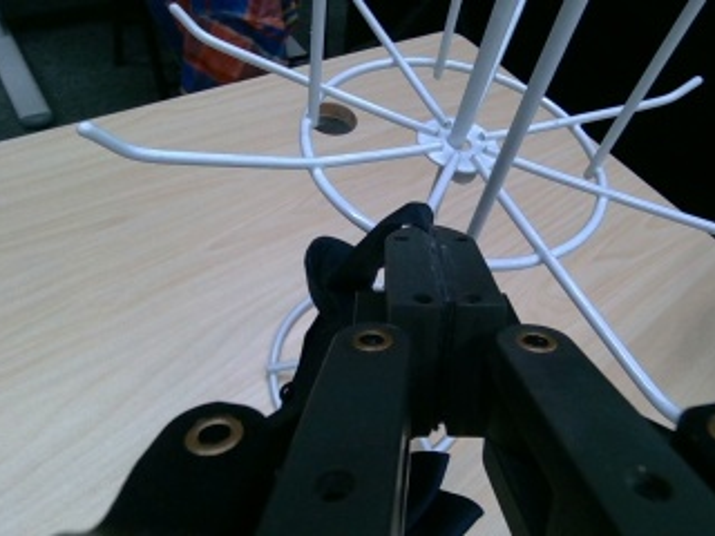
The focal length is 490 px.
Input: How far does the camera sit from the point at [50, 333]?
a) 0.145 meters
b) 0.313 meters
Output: b
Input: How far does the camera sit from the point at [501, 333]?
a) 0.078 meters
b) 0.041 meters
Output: a
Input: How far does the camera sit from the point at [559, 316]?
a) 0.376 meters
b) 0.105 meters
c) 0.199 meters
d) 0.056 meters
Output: a
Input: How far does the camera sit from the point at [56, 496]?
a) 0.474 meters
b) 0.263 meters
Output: b
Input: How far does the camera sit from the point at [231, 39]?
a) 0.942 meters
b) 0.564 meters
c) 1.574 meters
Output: a
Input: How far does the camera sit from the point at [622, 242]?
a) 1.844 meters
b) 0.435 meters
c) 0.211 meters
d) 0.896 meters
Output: b
